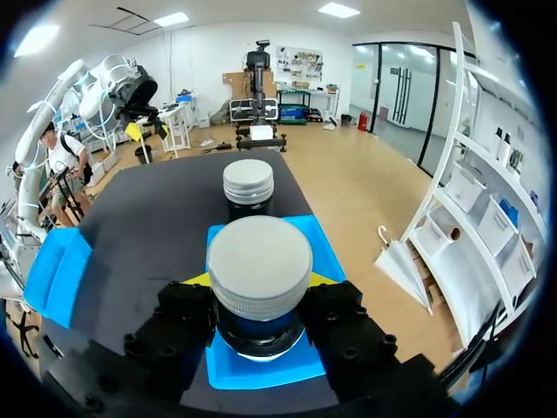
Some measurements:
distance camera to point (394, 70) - 2.22 m.
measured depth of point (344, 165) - 2.22 m.
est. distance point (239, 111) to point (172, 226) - 3.42 m.
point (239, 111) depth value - 3.23 m.
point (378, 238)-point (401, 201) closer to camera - Point (378, 238).
